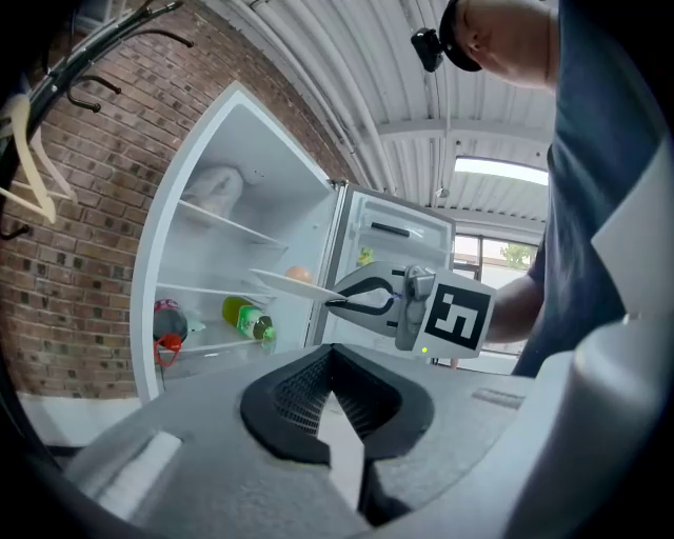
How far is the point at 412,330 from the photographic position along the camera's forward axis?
16.9 cm

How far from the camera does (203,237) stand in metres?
0.536

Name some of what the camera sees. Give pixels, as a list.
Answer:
- plate (283, 282)

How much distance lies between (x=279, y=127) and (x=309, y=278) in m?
0.394

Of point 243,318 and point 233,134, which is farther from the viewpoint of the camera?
point 243,318

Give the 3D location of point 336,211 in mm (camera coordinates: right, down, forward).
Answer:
(0, -200, 538)

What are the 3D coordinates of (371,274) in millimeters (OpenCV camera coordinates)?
(46, 8, 206)

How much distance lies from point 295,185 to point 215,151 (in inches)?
11.39

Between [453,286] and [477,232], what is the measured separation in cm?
375.9

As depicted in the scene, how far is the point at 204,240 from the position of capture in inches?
21.33

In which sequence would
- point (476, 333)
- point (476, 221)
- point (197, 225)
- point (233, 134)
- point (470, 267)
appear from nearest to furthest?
point (476, 333) → point (233, 134) → point (197, 225) → point (476, 221) → point (470, 267)

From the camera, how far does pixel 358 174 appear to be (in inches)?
74.27

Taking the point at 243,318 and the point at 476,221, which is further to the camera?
the point at 476,221

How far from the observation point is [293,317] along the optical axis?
0.543m

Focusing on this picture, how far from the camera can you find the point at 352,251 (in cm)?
48.7

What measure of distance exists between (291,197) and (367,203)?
1.026ft

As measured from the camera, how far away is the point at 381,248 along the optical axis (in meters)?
0.487

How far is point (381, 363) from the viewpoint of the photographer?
0.080 metres
